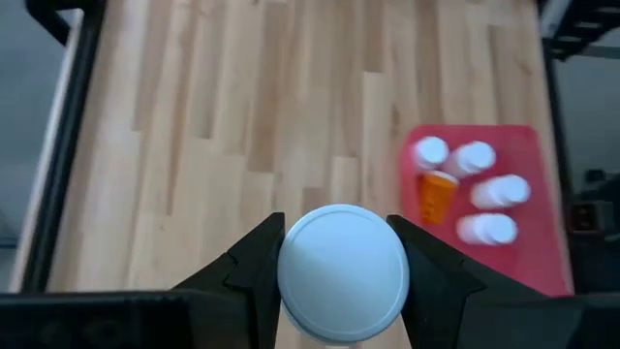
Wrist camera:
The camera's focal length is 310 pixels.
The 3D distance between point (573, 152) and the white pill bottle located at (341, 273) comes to 1947 mm.
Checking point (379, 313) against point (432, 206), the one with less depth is point (379, 313).
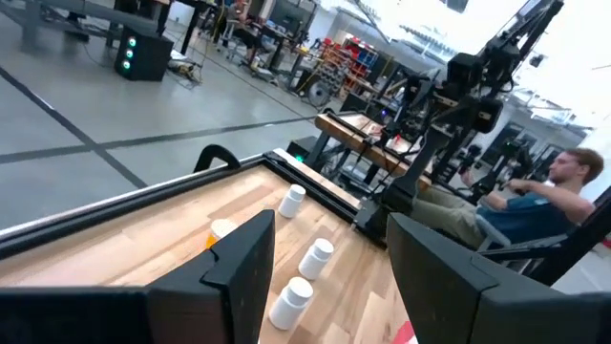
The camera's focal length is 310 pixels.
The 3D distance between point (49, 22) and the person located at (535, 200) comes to 4229 mm.
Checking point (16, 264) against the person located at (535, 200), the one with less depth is point (16, 264).
